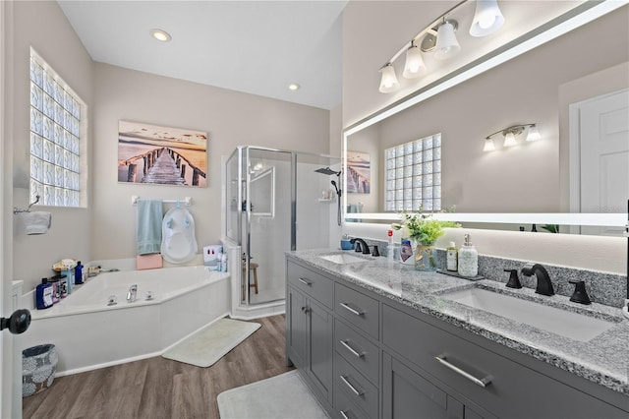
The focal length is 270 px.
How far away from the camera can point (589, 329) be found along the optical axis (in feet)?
2.66

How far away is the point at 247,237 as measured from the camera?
3123 millimetres

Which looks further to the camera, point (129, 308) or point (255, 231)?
point (255, 231)

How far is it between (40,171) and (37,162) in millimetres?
77

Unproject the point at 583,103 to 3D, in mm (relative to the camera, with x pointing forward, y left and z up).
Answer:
(971, -967, 380)

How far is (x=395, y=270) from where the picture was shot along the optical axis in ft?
4.76

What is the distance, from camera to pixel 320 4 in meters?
2.27

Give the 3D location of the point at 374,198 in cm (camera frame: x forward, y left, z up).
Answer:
(210, -47, 9)

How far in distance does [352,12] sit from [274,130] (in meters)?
2.13

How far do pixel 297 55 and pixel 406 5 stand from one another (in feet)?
4.99

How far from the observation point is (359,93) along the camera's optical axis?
2254 mm

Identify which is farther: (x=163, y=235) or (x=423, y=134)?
(x=163, y=235)

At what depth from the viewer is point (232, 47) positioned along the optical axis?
2.85 m

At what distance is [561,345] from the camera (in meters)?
0.61

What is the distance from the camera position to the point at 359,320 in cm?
122

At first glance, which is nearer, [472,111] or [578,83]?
[578,83]

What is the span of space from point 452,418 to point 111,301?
8.21 feet

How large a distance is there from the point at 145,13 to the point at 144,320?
2.65 meters

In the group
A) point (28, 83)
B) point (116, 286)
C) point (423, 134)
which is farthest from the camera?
point (116, 286)

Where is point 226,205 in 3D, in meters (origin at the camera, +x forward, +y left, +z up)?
(3.72, 1.21, 0.06)

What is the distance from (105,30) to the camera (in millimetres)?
2639

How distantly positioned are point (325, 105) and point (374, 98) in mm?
2427

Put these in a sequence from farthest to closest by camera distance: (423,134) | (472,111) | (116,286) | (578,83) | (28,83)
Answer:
(116,286) > (28,83) > (423,134) > (472,111) > (578,83)
